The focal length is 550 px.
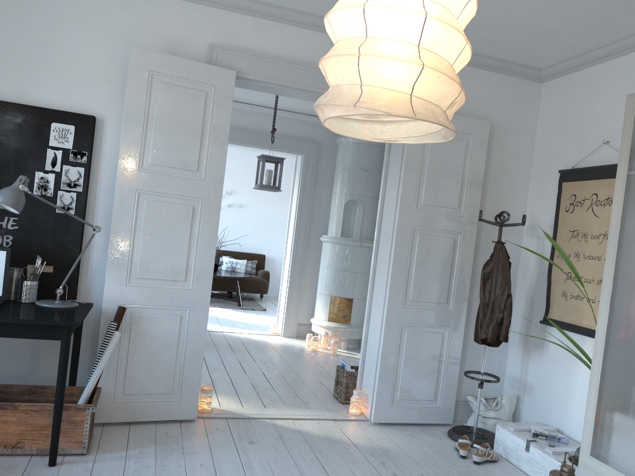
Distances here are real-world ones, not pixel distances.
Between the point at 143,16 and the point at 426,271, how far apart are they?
260 centimetres

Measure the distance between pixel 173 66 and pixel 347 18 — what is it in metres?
2.59

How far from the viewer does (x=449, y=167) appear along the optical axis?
4.09 metres

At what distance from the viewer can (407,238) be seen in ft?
13.2

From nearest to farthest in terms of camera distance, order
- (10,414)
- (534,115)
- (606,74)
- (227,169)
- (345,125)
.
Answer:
1. (345,125)
2. (10,414)
3. (606,74)
4. (534,115)
5. (227,169)

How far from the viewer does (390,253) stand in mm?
4092

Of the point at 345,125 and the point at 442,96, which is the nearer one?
the point at 442,96

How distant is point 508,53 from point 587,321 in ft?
6.51

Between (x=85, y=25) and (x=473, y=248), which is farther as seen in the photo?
(x=473, y=248)

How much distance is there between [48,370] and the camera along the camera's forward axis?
11.4 feet

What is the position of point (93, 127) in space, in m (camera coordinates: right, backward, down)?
(-1.39, -3.41, -0.75)

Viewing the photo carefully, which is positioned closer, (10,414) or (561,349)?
(10,414)

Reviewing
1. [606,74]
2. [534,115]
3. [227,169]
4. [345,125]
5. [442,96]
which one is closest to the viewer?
[442,96]

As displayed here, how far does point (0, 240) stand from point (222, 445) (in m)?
1.82

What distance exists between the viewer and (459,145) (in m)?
4.10

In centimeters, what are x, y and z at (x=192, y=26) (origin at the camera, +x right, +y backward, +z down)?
(-82, -359, -145)

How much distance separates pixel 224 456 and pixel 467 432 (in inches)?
72.3

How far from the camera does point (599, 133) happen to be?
3.74 metres

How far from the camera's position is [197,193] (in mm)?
3565

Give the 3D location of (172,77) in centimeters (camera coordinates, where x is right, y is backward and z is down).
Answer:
(-91, -345, -107)

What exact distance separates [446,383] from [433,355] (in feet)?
0.83

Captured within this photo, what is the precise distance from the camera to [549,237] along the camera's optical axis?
3006 mm

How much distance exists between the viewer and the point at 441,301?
4135 mm
